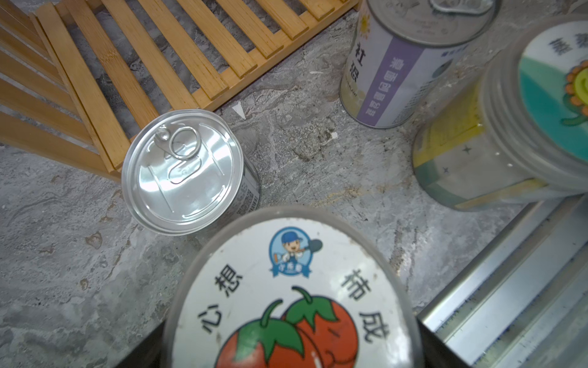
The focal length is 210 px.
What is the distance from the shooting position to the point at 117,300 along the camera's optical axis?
167 mm

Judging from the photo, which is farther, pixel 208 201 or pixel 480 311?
pixel 480 311

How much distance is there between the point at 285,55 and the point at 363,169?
124 millimetres

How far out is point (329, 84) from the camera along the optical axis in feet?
0.652

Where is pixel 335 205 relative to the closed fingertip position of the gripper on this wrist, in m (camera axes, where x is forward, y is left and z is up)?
(0.080, -0.039, 0.036)

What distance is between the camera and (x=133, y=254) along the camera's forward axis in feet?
0.570

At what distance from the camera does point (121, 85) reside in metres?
0.181

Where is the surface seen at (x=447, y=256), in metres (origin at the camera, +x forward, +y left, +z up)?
(0.163, -0.126, -0.051)

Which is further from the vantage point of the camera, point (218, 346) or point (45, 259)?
point (45, 259)

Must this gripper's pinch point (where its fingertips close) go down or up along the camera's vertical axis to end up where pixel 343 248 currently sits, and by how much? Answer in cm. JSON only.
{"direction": "up", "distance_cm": 3.1}

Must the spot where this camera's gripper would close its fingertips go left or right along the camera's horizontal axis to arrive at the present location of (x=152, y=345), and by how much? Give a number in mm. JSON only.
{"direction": "left", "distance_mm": 43}

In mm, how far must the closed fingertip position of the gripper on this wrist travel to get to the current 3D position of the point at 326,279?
38

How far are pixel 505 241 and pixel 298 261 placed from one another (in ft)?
0.634

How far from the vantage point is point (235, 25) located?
0.211m

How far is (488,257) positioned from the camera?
0.161 m

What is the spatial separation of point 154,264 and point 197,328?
0.444 ft

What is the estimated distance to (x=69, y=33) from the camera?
21.5 cm

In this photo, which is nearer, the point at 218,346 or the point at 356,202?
the point at 218,346

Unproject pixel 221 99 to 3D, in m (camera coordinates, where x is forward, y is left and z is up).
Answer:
(0.182, 0.060, 0.073)

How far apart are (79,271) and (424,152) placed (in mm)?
298

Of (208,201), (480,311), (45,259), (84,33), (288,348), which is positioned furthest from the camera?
(84,33)

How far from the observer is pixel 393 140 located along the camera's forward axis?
18.5 cm

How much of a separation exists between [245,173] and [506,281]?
20.9 centimetres

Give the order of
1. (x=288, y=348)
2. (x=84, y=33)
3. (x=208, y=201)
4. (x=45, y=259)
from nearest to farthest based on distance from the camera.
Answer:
(x=288, y=348) < (x=208, y=201) < (x=45, y=259) < (x=84, y=33)

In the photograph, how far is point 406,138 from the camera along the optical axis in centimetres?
18.5

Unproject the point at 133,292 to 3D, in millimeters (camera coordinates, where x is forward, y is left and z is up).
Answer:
(168, 126, -79)

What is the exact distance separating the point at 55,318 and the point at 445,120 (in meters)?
0.330
